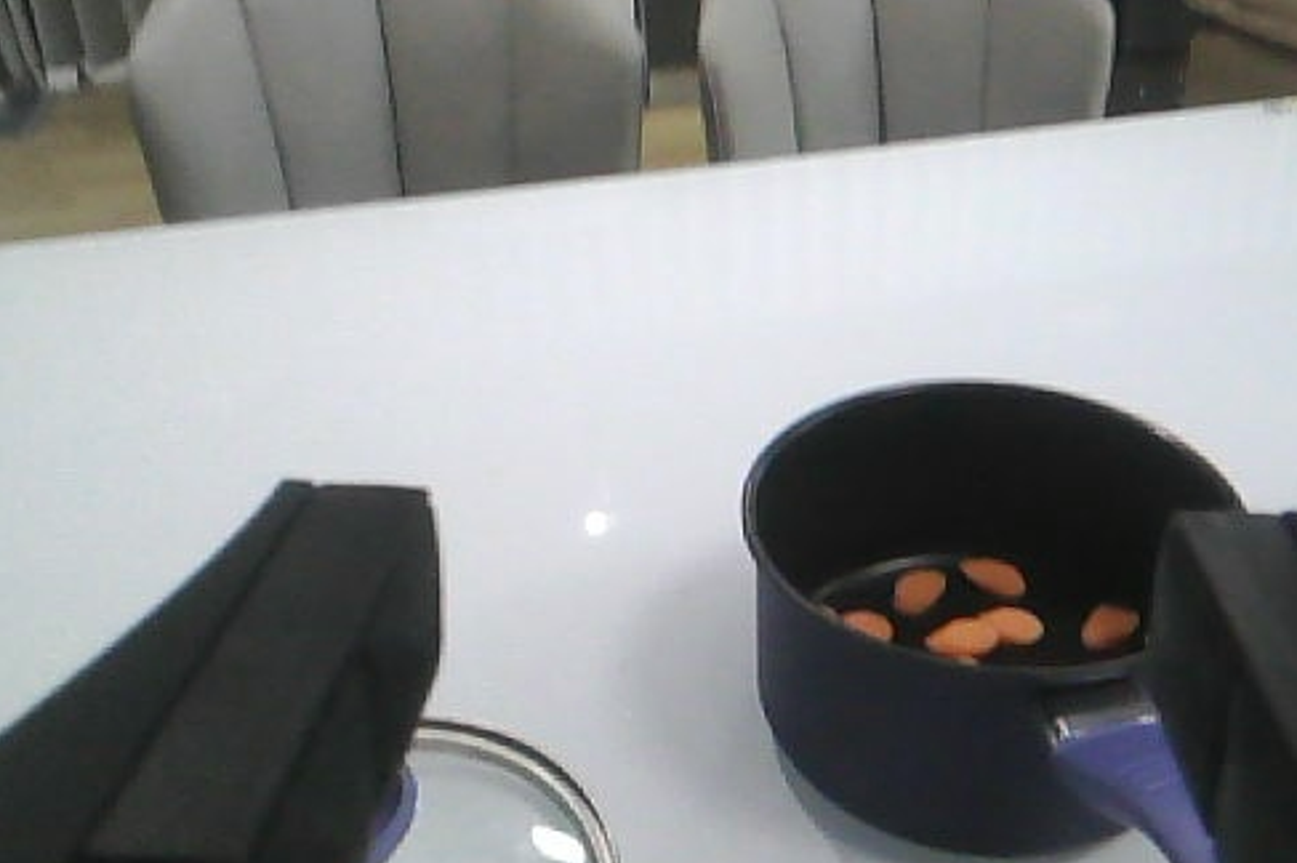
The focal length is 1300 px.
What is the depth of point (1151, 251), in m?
0.855
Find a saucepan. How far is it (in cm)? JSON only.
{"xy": [922, 512], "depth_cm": 53.4}
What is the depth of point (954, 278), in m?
0.815
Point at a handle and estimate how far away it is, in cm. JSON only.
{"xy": [1117, 763], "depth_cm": 34.1}
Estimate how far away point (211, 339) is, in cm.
73.4
